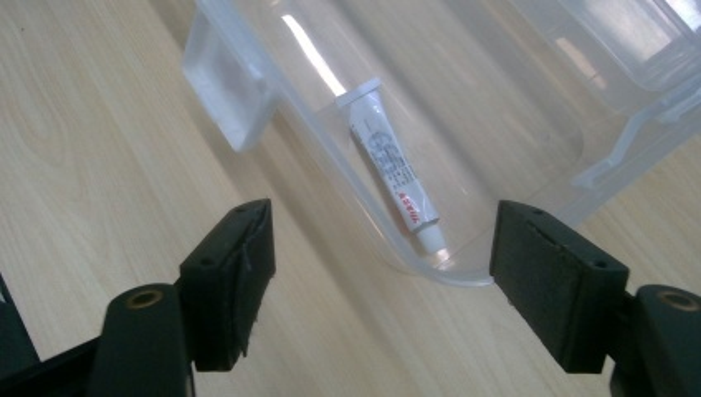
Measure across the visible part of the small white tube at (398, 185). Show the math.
Actual size ≈ 12.2 cm
Edge pixels: (356, 90), (429, 253)
Size in the image = √((429 − 356)² + (253 − 90)²) = 179 px
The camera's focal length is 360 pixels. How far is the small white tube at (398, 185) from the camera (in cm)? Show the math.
Distance = focal length × actual size / size in the image = 360 × 12.2 / 179 = 24.5 cm
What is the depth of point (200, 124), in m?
0.261
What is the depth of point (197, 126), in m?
0.261
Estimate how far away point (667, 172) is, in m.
0.257
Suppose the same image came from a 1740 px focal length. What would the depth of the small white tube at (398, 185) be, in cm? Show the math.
Distance = focal length × actual size / size in the image = 1740 × 12.2 / 179 = 118.6 cm
